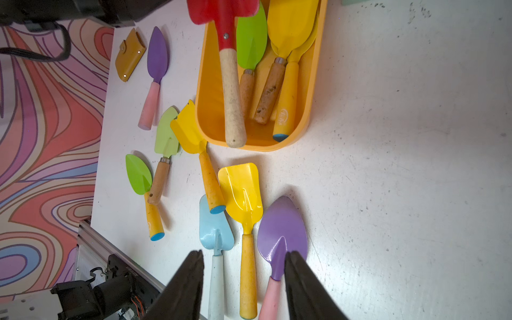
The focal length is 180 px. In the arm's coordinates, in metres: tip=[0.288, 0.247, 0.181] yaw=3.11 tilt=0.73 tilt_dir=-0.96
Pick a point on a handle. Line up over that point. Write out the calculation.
Handle: pixel (233, 117)
Going straight down, the gripper lands at: (308, 212)
Offset right in the image ≈ -0.048 m
Offset up in the image ≈ 0.099 m
Image right, in the arm's axes = (cos(yaw), sin(yaw)) = (cos(3.11), sin(3.11)) = (-1.000, 0.032)
Image up, in the arm's axes = (-sin(yaw), cos(yaw)) = (-0.032, -1.000)
Move = offset right * image right + offset up * image up = -0.048 * (-1.000, 0.032) + 0.099 * (-0.032, -1.000) = (0.045, -0.101) m
Target = tip + move = (0.288, 0.247) + (0.045, -0.101) = (0.333, 0.146) m
Length of the move = sqrt(0.045^2 + (-0.101)^2) = 0.111 m
Lined up before moving (within 0.02 m)? 0.111 >= 0.02, so no
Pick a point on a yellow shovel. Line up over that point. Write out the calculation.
Yellow shovel: pixel (239, 179)
Going straight down, the gripper lands at: (308, 212)
Offset right in the image ≈ -0.102 m
Offset up in the image ≈ 0.042 m
Image right, in the arm's axes = (cos(yaw), sin(yaw)) = (cos(3.11), sin(3.11)) = (-1.000, 0.032)
Image up, in the arm's axes = (-sin(yaw), cos(yaw)) = (-0.032, -1.000)
Move = offset right * image right + offset up * image up = -0.102 * (-1.000, 0.032) + 0.042 * (-0.032, -1.000) = (0.101, -0.045) m
Target = tip + move = (0.288, 0.247) + (0.101, -0.045) = (0.389, 0.202) m
Length of the move = sqrt(0.101^2 + (-0.045)^2) = 0.111 m
Lined up before moving (within 0.02 m)? 0.111 >= 0.02, so no
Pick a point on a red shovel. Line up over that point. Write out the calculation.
Red shovel: pixel (221, 11)
Going straight down, the gripper lands at: (308, 212)
Offset right in the image ≈ -0.050 m
Offset up in the image ≈ 0.189 m
Image right, in the arm's axes = (cos(yaw), sin(yaw)) = (cos(3.11), sin(3.11)) = (-1.000, 0.032)
Image up, in the arm's axes = (-sin(yaw), cos(yaw)) = (-0.032, -1.000)
Move = offset right * image right + offset up * image up = -0.050 * (-1.000, 0.032) + 0.189 * (-0.032, -1.000) = (0.044, -0.191) m
Target = tip + move = (0.288, 0.247) + (0.044, -0.191) = (0.332, 0.056) m
Length of the move = sqrt(0.044^2 + (-0.191)^2) = 0.196 m
Lined up before moving (within 0.02 m)? 0.196 >= 0.02, so no
